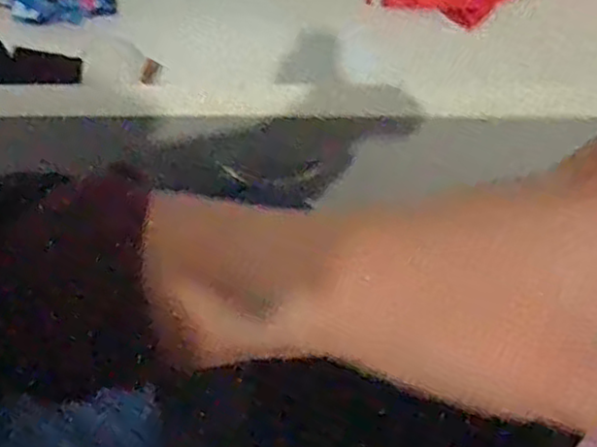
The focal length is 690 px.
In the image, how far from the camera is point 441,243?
177 millimetres

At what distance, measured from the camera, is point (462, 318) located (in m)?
0.18

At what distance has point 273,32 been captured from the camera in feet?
2.48

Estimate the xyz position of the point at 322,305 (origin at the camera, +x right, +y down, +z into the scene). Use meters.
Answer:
(0.005, 0.020, 0.173)

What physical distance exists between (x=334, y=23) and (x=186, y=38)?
176 millimetres

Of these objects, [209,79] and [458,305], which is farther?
[209,79]

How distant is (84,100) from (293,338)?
465mm

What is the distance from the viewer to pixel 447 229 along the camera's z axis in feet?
0.58

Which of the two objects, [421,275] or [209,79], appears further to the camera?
[209,79]

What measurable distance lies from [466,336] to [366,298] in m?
0.03

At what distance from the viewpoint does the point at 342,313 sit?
175 mm

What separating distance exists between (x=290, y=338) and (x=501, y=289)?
0.05 meters

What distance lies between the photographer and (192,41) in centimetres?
73.5

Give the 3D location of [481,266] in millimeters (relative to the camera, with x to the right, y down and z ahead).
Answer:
(43, 10, 176)

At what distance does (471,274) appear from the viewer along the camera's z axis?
0.578ft

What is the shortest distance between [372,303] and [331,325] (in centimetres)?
1.1

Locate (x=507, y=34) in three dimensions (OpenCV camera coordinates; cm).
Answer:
(22.0, -20.5, 81.4)

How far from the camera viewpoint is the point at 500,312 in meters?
0.18

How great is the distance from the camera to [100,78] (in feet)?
2.14

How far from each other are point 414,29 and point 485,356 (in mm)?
694
